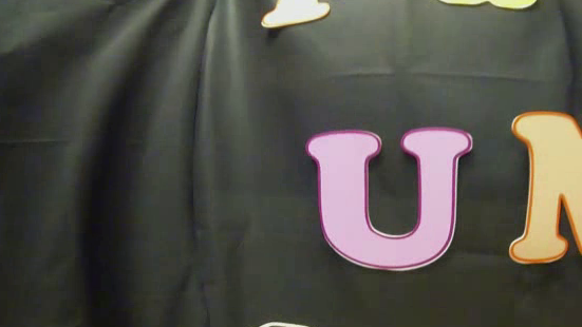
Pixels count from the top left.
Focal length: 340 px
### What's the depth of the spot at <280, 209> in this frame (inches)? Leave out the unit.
27.2

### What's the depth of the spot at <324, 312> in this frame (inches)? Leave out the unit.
24.7

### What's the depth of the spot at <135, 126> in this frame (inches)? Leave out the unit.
27.2

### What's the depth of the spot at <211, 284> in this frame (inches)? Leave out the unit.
28.8

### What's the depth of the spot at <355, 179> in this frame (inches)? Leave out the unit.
24.7

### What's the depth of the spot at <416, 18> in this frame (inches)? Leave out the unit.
24.9

